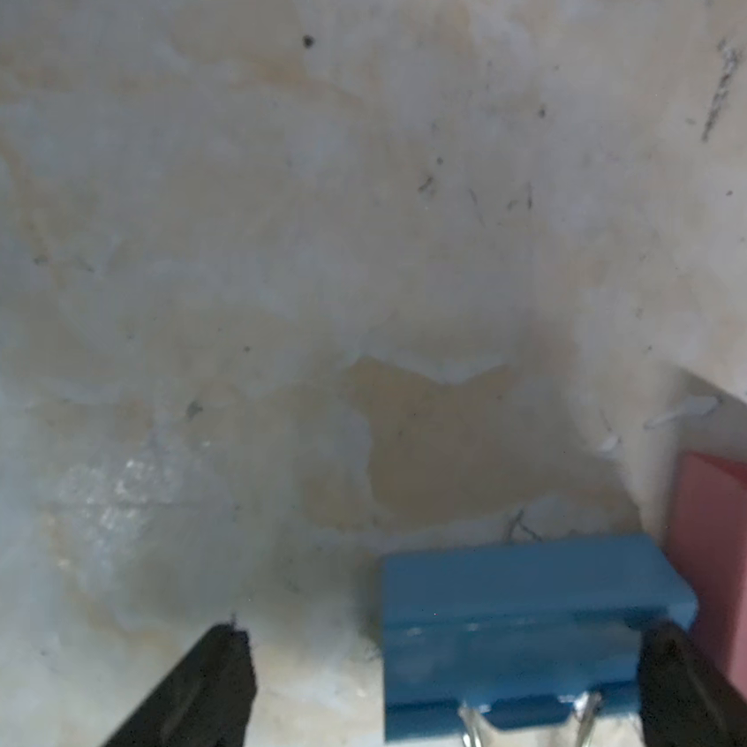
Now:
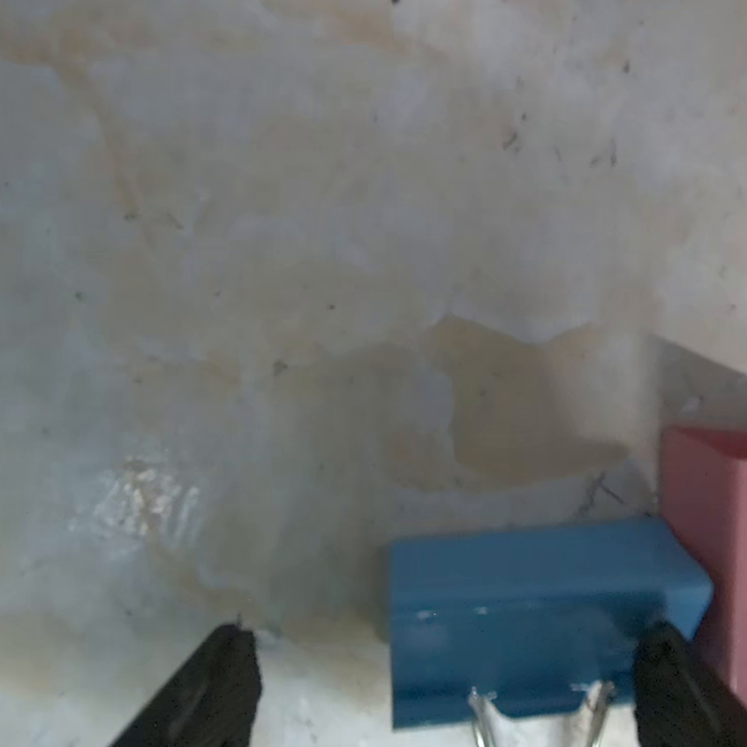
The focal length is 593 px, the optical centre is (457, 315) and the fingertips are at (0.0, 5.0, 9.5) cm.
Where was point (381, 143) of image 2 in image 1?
[296, 186]
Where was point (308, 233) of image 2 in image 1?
[222, 276]
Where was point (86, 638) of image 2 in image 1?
[1, 678]
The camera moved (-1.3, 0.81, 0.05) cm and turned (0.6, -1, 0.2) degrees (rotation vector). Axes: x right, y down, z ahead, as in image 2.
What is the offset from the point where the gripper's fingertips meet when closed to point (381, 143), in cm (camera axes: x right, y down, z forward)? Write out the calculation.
Match in image 1: (296, 186)
Lens distortion: small
With the camera's turn undone = (296, 186) rotated by (-0.6, 1, -0.2) degrees = (307, 194)
Disparity in x = 307 - 381 = -74 px
Pixels from centre = 307 - 457 = -150 px
Depth = (focal length * move right - pixels from centre * move ahead) / disparity = (593 * (-1.3) - (-150) * 0.05) / (-74) = (-770.9 - (-7.5)) / (-74) = -763.4 / (-74) = 10.3 cm
Right of the camera ~ -1.3 cm
Down from the camera ~ -2.8 cm
From the fingertips = (right, down, depth) - fingertips = (-1.3, -2.8, 10.3) - (0.0, 5.0, 9.5) = (-1.3, -7.8, 0.8) cm
Between the fingers? no
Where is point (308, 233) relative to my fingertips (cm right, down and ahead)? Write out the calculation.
Match in image 1: (222, 276)
Lens distortion: small
With the camera's turn undone = (222, 276) rotated by (-0.6, 1, -0.2) degrees = (234, 283)
Disparity in x = 234 - 308 = -74 px
Pixels from centre = 234 - 457 = -223 px
Depth = (focal length * move right - pixels from centre * move ahead) / disparity = (593 * (-1.3) - (-223) * 0.05) / (-74) = (-770.9 - (-11.15)) / (-74) = -759.75 / (-74) = 10.3 cm
Right of the camera = (x - centre x) * depth / focal length = (308 - 457) * 10.3 / 593 = -2.6 cm
Down from the camera = (y - centre y) * depth / focal length = (233 - 315) * 10.3 / 593 = -1.4 cm
From the fingertips = (right, down, depth) - fingertips = (-2.6, -1.4, 10.3) - (0.0, 5.0, 9.5) = (-2.6, -6.4, 0.8) cm
Between the fingers? no
